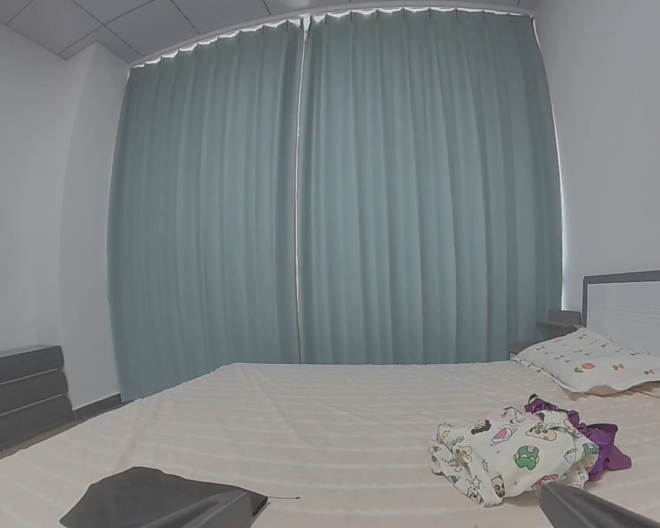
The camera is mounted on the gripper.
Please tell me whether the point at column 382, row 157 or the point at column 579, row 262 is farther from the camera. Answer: The point at column 382, row 157 is further.
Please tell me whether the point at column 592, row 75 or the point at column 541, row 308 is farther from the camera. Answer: The point at column 541, row 308 is further.
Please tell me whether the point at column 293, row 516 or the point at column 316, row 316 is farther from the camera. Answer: The point at column 316, row 316 is further.
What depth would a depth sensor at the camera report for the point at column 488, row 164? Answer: 186 cm, roughly.
